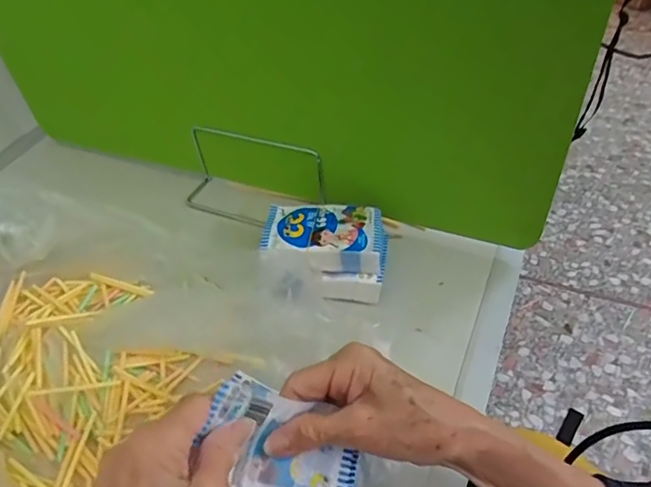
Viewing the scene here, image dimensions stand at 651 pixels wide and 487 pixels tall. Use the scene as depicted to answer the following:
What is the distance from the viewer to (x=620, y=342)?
1013 mm

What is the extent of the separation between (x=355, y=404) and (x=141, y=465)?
0.12 m

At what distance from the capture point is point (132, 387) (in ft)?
1.37

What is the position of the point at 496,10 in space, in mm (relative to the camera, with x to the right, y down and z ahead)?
(80, -109, 248)

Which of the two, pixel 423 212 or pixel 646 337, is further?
pixel 646 337

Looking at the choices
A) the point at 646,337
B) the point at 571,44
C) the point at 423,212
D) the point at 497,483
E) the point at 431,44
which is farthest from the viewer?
the point at 646,337

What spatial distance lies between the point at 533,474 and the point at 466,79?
243 mm

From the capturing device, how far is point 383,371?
12.45 inches

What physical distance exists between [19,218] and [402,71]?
335mm

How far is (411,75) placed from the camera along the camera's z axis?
39.8cm

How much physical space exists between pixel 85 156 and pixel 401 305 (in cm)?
43.1

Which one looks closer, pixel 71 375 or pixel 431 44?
pixel 431 44

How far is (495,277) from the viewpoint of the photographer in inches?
19.69

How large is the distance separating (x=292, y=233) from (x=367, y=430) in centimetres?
21.3

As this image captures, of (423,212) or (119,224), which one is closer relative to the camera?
(119,224)

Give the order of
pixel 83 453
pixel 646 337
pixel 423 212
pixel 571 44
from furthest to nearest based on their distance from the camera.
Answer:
pixel 646 337 → pixel 423 212 → pixel 83 453 → pixel 571 44

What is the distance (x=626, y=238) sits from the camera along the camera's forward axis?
1189 millimetres

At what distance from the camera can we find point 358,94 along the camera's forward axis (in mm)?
482

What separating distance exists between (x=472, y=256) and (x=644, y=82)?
1416 mm

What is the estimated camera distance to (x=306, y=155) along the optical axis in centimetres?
51.4

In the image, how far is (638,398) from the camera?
0.94m

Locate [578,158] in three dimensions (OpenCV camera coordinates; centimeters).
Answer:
(65.3, -21.9, 137.7)

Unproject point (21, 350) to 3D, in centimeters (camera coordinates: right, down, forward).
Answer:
(-25.2, 8.9, 45.0)
